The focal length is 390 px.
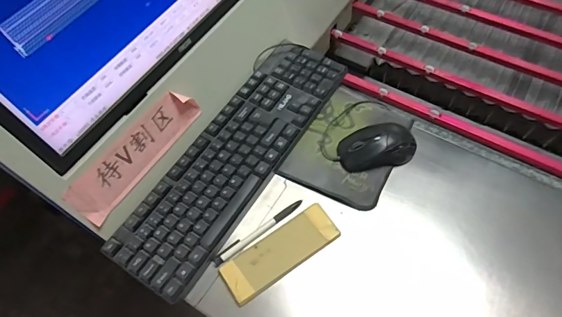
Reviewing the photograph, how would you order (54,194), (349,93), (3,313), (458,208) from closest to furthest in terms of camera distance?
1. (54,194)
2. (458,208)
3. (349,93)
4. (3,313)

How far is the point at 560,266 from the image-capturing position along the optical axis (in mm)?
472

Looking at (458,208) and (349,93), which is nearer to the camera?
(458,208)

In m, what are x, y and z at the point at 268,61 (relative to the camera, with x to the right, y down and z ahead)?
(-0.021, -0.158, 0.634)

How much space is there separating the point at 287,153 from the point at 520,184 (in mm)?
318

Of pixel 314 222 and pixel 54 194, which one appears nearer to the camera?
pixel 54 194

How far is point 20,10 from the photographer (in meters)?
0.359

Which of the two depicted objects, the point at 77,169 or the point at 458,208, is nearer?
the point at 77,169

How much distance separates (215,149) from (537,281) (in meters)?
0.438

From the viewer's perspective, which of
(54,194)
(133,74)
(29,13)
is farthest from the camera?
(133,74)

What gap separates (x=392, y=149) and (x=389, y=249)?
0.447ft

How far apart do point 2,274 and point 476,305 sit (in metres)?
1.646

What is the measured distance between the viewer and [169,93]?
1.676 ft

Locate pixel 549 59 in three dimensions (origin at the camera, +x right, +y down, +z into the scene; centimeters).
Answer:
(67.4, -24.8, 98.9)

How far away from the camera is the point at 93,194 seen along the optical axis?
1.506 feet

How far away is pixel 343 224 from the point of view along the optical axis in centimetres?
51.1

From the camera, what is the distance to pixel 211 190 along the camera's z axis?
1.694ft

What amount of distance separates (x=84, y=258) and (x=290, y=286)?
1171 mm

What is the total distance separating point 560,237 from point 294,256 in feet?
1.095

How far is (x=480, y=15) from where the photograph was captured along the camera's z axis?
1096 mm

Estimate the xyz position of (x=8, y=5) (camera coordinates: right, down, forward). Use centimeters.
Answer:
(-24.9, -13.9, 34.9)

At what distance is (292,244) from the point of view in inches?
19.23

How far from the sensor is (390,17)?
2.778ft
